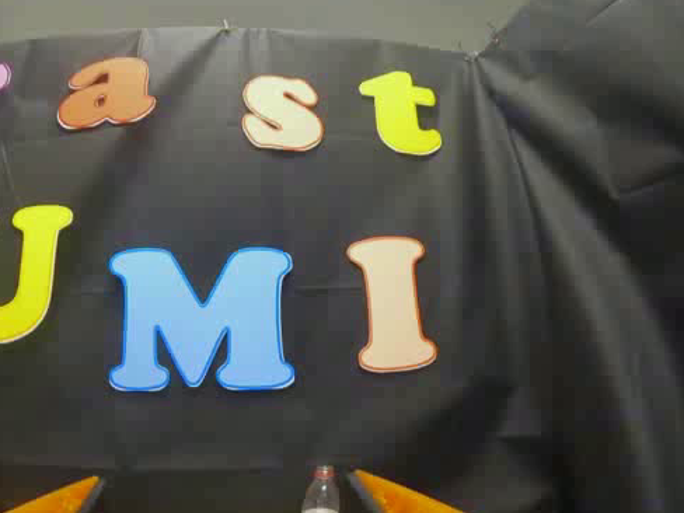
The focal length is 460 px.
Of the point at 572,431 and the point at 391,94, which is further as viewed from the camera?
the point at 391,94

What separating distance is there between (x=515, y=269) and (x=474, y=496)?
22.05 inches

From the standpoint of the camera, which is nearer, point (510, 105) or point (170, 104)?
point (170, 104)

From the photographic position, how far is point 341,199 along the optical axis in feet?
3.135

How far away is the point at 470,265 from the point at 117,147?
82.8cm

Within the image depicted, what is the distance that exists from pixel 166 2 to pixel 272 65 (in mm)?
1821

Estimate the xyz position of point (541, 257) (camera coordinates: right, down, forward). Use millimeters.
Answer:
(470, -8, 982)

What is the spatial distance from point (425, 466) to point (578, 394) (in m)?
0.357

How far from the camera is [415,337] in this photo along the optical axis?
2.948 ft

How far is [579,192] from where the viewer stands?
0.916 metres

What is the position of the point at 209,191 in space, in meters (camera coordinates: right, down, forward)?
(-0.265, -0.155, 0.884)

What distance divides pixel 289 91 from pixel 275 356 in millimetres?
704

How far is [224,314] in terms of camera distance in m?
0.812

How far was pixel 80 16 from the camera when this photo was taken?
6.782 feet

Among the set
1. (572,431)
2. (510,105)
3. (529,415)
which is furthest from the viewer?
(510,105)

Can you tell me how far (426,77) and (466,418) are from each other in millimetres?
969

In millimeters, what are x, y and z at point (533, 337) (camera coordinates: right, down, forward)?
(436, 186, 931)

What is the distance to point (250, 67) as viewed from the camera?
102.5 centimetres

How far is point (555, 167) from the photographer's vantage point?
984mm

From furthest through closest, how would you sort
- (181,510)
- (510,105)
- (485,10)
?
1. (485,10)
2. (510,105)
3. (181,510)

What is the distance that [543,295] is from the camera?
0.959 metres

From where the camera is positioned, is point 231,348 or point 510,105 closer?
point 231,348

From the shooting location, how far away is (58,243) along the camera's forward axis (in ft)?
2.504
